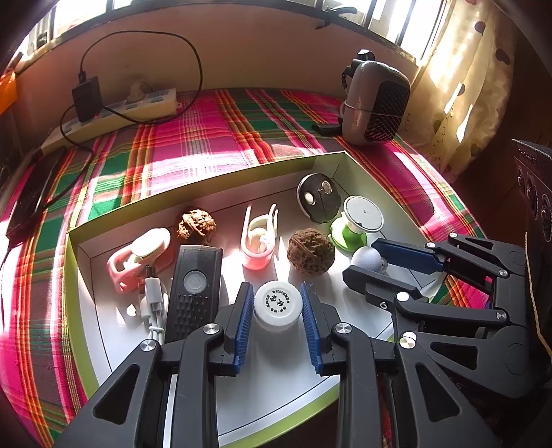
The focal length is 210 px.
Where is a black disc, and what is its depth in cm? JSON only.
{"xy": [319, 202], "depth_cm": 16.6}
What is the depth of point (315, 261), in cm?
12.8
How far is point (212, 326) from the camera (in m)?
0.079
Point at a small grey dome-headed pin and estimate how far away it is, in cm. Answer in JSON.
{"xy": [366, 258], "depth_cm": 13.3}
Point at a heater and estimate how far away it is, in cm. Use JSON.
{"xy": [376, 103], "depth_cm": 21.3}
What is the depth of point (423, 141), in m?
0.535
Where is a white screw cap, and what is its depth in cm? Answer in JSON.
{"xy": [278, 305], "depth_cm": 10.8}
